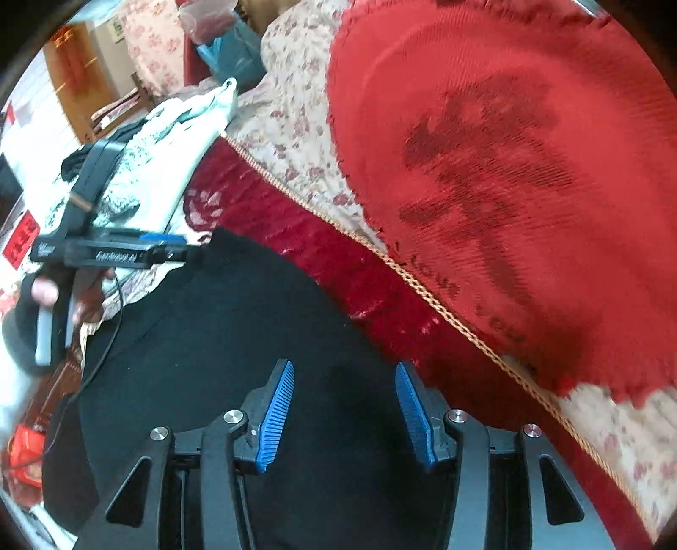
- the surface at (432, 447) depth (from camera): 6.9 cm.
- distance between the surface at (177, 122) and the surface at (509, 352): 54.3 cm.
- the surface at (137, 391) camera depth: 16.9 cm.
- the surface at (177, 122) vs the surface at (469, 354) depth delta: 13.1 cm.
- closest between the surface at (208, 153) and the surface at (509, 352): The surface at (509, 352).
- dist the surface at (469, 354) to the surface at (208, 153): 43.5 cm.
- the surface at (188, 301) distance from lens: 20.8 cm.
